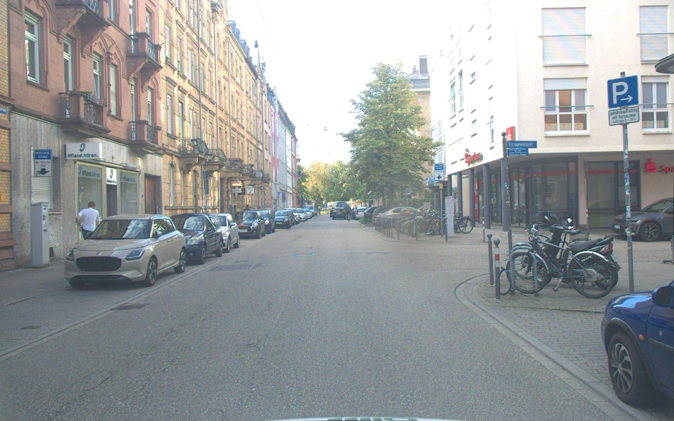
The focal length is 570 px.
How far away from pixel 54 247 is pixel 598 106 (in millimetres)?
20911

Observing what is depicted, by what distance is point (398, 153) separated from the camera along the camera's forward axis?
44.6 m

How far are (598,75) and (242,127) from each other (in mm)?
36077

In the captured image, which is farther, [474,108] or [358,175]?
[358,175]

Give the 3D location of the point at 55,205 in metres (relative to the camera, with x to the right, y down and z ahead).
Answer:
(-9.04, -0.06, 17.85)

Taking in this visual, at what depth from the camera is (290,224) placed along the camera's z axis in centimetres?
4675

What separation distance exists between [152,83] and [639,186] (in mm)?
23270

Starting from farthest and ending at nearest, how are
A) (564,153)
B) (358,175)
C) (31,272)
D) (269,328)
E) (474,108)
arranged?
(358,175) → (474,108) → (564,153) → (31,272) → (269,328)

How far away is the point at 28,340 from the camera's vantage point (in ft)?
24.0

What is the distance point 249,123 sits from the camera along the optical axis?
5843cm

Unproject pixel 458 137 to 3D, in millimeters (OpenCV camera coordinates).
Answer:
(7113, -4038, 34625)

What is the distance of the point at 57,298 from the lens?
434 inches

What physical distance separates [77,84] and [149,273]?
10.4 meters

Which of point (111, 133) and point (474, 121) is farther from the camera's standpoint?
point (474, 121)

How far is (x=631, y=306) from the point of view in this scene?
14.8 feet

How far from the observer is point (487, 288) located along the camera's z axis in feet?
33.7

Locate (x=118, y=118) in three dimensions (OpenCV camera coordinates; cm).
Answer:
(-917, -349, 2323)

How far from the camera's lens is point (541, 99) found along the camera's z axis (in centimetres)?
2334

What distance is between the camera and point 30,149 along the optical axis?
16.0 m

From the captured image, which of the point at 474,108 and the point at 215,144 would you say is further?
the point at 215,144

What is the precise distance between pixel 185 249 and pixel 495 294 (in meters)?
8.63

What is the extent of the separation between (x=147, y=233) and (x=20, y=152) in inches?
175

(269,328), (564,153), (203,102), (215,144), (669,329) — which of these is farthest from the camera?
(215,144)
